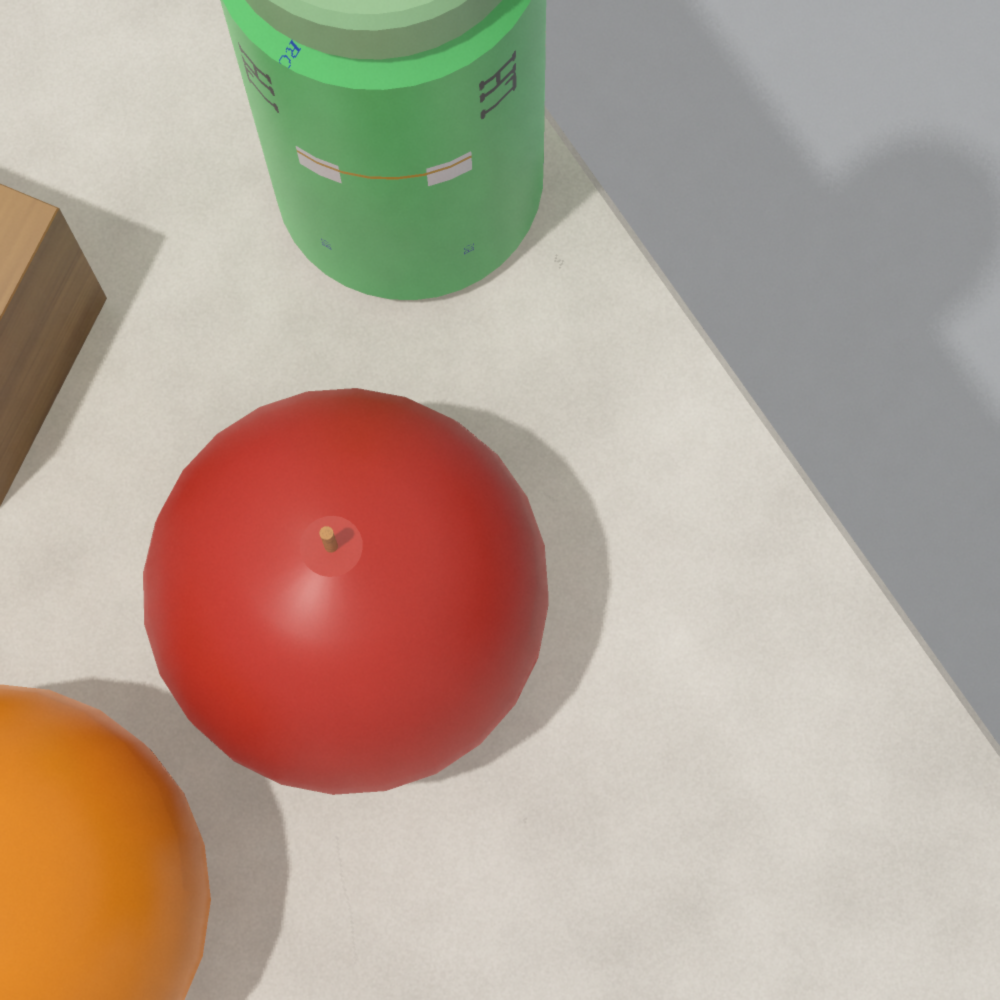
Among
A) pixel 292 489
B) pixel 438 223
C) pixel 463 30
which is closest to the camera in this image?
pixel 463 30

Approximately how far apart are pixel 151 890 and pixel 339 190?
0.142 meters

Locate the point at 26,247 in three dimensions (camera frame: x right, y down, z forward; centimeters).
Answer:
(-9.6, -5.1, 45.4)

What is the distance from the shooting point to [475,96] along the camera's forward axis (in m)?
0.411

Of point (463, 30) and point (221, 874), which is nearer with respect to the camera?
point (463, 30)

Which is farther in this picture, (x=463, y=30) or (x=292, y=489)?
(x=292, y=489)

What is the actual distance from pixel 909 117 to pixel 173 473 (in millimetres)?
782

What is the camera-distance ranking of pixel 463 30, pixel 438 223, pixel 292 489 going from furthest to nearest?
1. pixel 438 223
2. pixel 292 489
3. pixel 463 30

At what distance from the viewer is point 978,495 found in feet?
3.742

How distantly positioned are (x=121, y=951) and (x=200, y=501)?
85mm

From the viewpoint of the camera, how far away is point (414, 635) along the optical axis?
0.415 meters

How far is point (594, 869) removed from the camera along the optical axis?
474mm

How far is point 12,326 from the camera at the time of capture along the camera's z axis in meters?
0.458

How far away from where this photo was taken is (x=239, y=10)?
398 millimetres

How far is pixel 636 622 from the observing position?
48.7cm

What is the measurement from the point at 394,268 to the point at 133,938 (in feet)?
0.513

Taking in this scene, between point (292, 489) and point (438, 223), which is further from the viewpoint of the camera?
point (438, 223)

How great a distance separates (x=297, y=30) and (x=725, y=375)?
0.154 m

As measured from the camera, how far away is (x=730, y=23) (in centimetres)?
121.1

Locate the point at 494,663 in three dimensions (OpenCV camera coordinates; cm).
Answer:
(-0.1, 3.1, 42.7)

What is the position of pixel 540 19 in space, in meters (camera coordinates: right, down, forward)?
(0.008, -0.090, 0.417)

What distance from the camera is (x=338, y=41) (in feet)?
1.261
